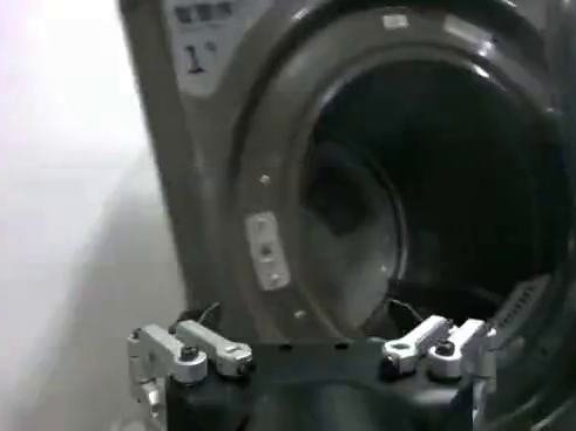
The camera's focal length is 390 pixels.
true distance the surface at column 231, row 38 to the surface at column 86, row 292 (millimeters) = 841
the surface at column 231, row 38 z distance from camera (millimeters) = 433
dist the surface at column 139, row 148 to the surface at column 40, row 365 (millimeters) = 615
